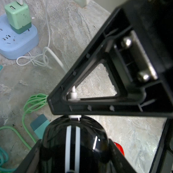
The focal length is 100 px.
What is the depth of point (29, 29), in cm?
23.8
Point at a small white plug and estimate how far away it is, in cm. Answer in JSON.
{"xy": [74, 94], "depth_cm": 8.2}
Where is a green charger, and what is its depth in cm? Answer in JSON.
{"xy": [17, 18], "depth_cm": 20.3}
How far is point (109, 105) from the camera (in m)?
0.07
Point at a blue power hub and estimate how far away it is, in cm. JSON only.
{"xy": [7, 41], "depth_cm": 21.9}
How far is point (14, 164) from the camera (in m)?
0.17
